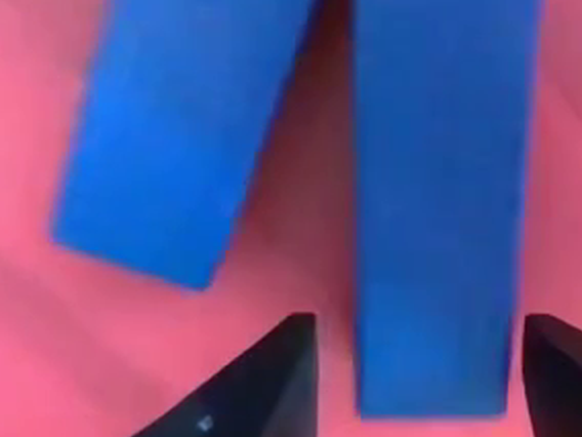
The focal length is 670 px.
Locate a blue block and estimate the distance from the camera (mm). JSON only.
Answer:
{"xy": [445, 144], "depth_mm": 89}

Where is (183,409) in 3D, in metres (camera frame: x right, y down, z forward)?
(-0.011, 0.021, 0.073)

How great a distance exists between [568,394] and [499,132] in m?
0.04

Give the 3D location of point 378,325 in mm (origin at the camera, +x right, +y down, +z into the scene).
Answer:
(13, 16, 99)

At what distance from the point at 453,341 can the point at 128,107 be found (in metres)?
0.06

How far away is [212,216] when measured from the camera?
9.9 cm

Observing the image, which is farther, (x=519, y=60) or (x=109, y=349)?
(x=109, y=349)

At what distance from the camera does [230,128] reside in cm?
9.4

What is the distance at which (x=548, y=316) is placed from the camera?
0.10 metres

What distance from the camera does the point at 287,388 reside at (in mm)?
78

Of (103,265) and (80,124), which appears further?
(103,265)

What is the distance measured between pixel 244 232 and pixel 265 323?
0.057 ft

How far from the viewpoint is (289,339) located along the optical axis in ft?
0.31

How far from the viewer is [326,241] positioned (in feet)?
0.38

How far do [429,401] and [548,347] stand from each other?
0.02 metres

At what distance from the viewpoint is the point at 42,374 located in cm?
13.1

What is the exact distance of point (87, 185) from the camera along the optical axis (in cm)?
10.0

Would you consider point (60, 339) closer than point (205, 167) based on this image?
No
